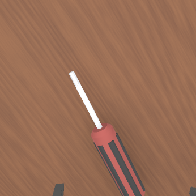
<question>What's the spatial distance between the surface at <111, 116> and the screwdriver near <113, 153>?
Options: 1.3 centimetres | 2.9 centimetres</question>
<answer>2.9 centimetres</answer>
<question>Please report the distance between the lens and the surface at <117, 27>.
Options: 17.6 centimetres | 30.4 centimetres</question>
<answer>17.6 centimetres</answer>
<question>What's the distance to the surface at <20, 26> from the camera position?
Options: 17.1 centimetres | 29.3 centimetres | 10.0 centimetres | 5.9 centimetres</question>
<answer>17.1 centimetres</answer>
